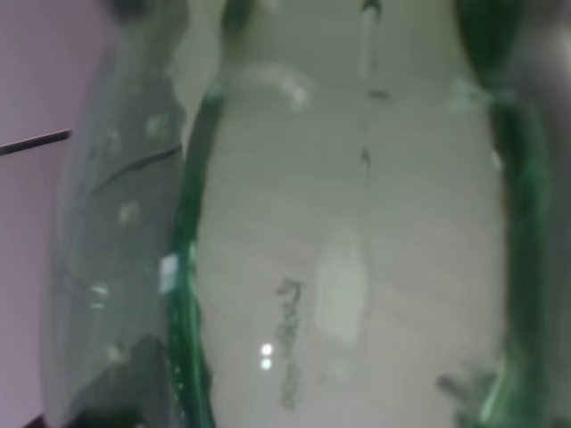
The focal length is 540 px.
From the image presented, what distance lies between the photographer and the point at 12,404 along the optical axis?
37.6 centimetres

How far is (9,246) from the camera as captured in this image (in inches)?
15.17

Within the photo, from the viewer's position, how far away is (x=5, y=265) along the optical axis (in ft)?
1.255

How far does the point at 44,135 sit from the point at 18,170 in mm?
32

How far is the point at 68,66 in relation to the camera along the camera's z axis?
1.345 ft

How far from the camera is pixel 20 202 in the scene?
392 mm

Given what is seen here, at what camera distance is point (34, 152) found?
0.398 m

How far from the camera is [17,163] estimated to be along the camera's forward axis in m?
0.393

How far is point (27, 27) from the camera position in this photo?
15.71 inches

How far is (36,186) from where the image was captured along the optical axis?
1.300 feet

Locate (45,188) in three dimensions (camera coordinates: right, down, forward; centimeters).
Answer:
(-17.8, -2.1, 39.7)

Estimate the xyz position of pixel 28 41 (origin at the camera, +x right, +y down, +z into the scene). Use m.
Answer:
(-0.191, -0.129, 0.400)

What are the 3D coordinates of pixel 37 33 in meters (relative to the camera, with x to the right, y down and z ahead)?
(-0.186, -0.136, 0.403)
